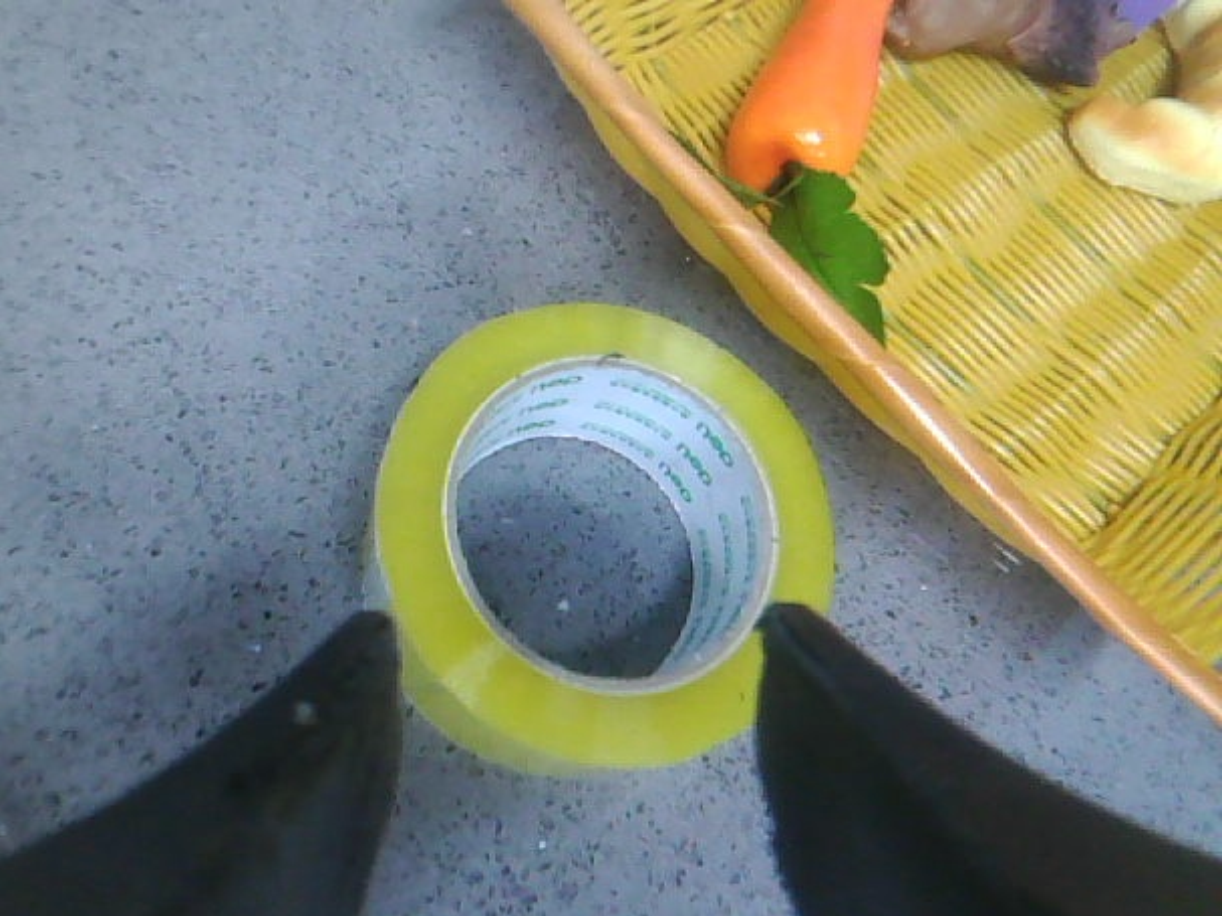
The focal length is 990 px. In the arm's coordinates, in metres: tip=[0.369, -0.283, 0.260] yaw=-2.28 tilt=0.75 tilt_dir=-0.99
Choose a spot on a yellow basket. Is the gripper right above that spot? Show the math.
Yellow basket: pixel (1045, 371)
Where the gripper would land: (413, 768)
Gap right in the image ≈ 0.195 m
Gap up in the image ≈ 0.130 m
Image right, in the arm's axes = (cos(yaw), sin(yaw)) = (cos(-2.28), sin(-2.28)) = (-0.651, -0.759)
Image up, in the arm's axes = (-sin(yaw), cos(yaw)) = (0.759, -0.651)
Move = gap right × image right + gap up × image up = 0.195 × (-0.651, -0.759) + 0.130 × (0.759, -0.651) = (-0.028, -0.233) m
Goal = tip + move = (0.369, -0.283) + (-0.028, -0.233) = (0.341, -0.516) m
Length of the move = √((-0.028)² + (-0.233)²) = 0.235 m
Lined up (within 0.02 m)? 0.235 ≥ 0.02, so no
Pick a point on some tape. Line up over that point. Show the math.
Tape: pixel (615, 377)
Where the gripper would land: (413, 768)
Gap right in the image ≈ 0.038 m
Gap up in the image ≈ 0.093 m
Image right, in the arm's axes = (cos(yaw), sin(yaw)) = (cos(-2.28), sin(-2.28)) = (-0.651, -0.759)
Image up, in the arm's axes = (-sin(yaw), cos(yaw)) = (0.759, -0.651)
Move = gap right × image right + gap up × image up = 0.038 × (-0.651, -0.759) + 0.093 × (0.759, -0.651) = (0.046, -0.089) m
Goal = tip + move = (0.369, -0.283) + (0.046, -0.089) = (0.415, -0.372) m
Length of the move = √(0.046² + (-0.089)²) = 0.100 m
Lined up already (within 0.02 m)? 0.100 ≥ 0.02, so no
